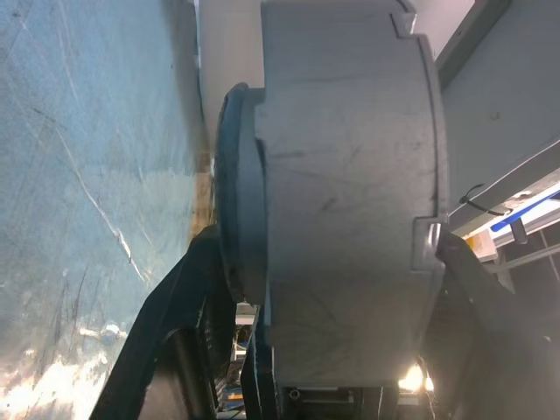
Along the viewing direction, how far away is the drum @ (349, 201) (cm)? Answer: 5.9 centimetres
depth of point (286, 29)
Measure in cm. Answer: 6.5 centimetres
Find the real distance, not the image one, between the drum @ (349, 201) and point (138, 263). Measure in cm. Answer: 30.2 centimetres
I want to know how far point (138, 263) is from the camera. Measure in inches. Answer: 12.6 inches
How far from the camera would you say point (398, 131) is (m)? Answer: 0.060 metres
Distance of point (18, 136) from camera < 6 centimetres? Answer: No
